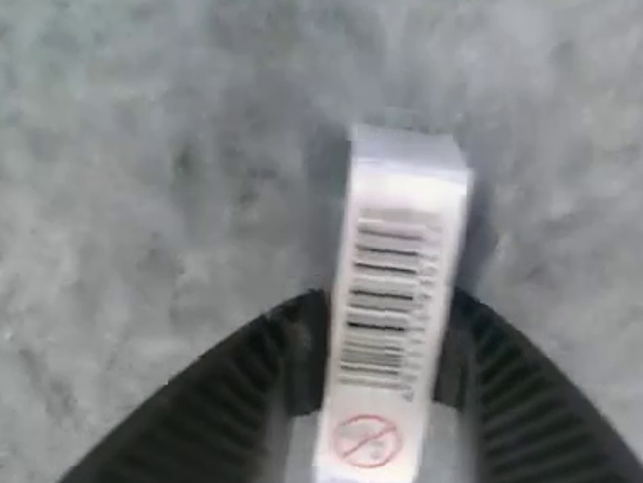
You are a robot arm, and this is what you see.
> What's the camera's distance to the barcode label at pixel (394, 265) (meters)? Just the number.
0.104
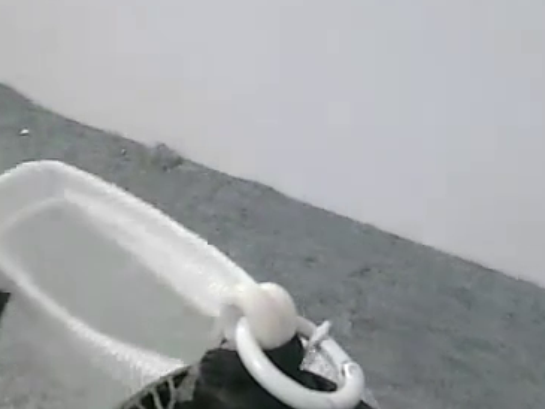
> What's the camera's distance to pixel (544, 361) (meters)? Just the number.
0.409
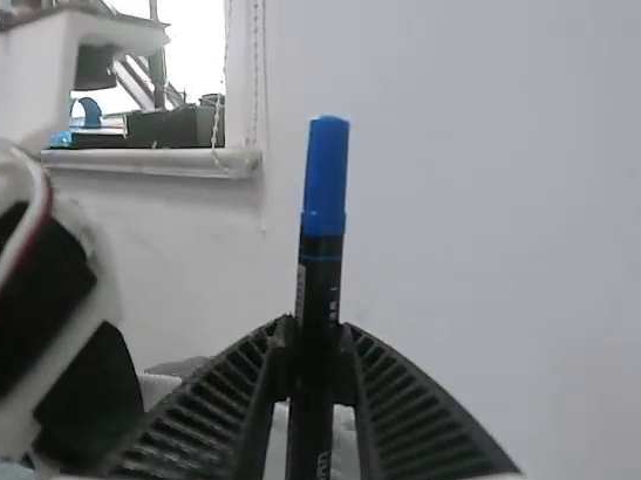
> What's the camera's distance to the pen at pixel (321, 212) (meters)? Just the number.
0.121
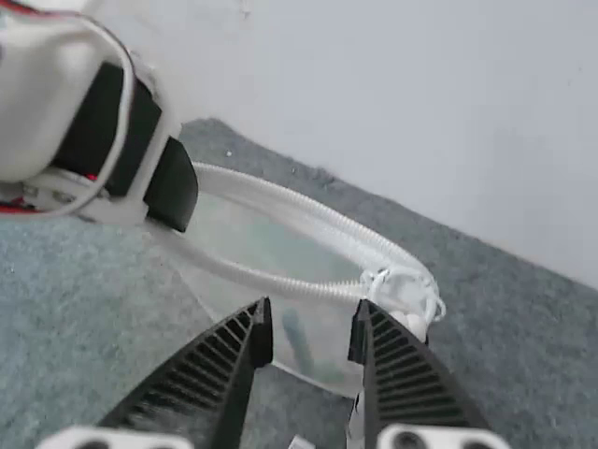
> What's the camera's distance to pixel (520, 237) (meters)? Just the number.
0.421
